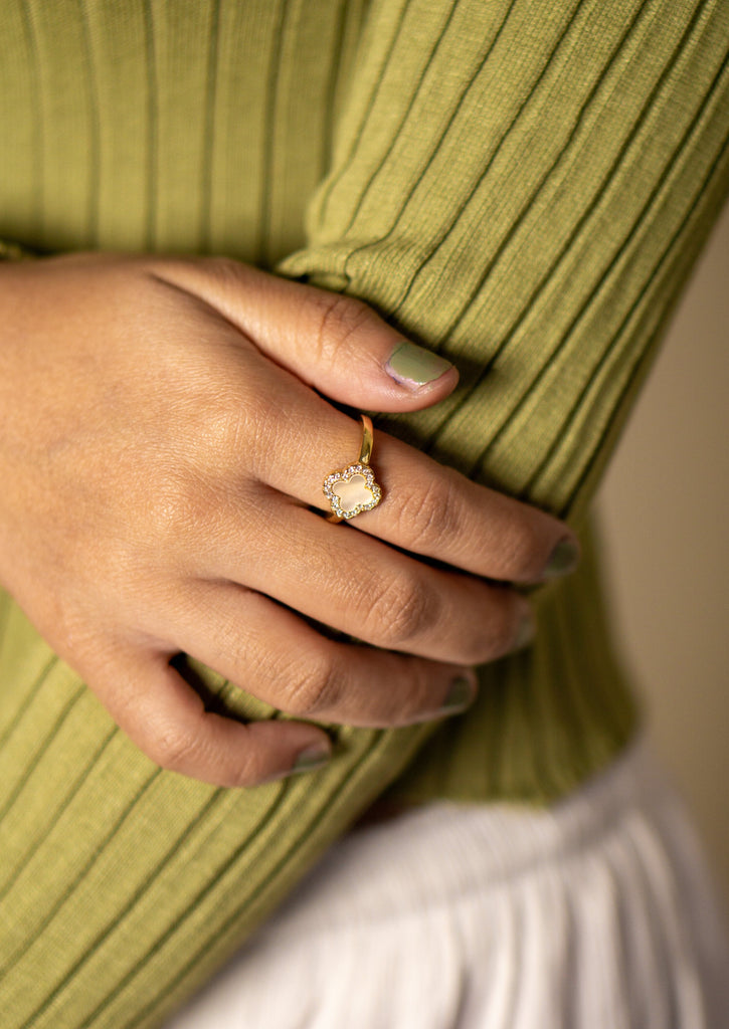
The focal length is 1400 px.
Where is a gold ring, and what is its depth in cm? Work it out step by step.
Pixel: (353, 482)
Opposite edges: (340, 521), (370, 420)
Size in pixels = √((370 − 340)² + (521 − 420)²) = 105 px
True size ≈ 1.9 cm
Depth = focal length × true size / size in pixels = 1400 × 1.9 / 105 = 25.3 cm
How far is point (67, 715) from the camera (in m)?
0.292
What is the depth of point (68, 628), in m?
0.273
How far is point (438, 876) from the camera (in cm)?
31.9
